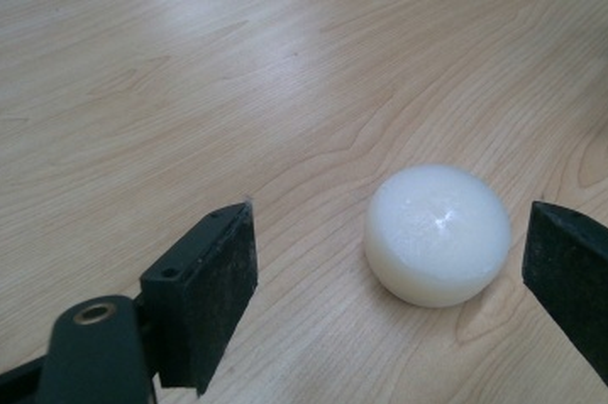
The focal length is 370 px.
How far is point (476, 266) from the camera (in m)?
0.151
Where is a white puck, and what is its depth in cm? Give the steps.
Position in the image: (437, 230)
Edge pixels: (364, 235), (510, 235)
Apparent span = 510 - 364 = 146 px
True span ≈ 6.3 cm
Depth = focal length × true span / apparent span = 370 × 6.3 / 146 = 16.0 cm
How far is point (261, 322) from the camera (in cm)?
17.0
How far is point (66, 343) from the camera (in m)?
0.056
